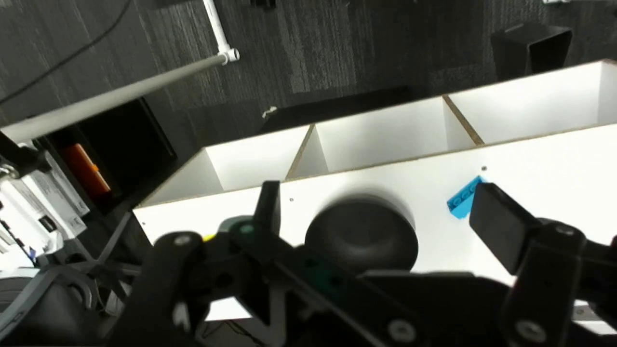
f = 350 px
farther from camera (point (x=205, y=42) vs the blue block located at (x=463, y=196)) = Point (x=205, y=42)
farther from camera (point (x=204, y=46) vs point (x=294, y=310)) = Point (x=204, y=46)
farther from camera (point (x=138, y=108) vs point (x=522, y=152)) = Point (x=138, y=108)
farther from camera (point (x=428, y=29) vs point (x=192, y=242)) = Point (x=428, y=29)
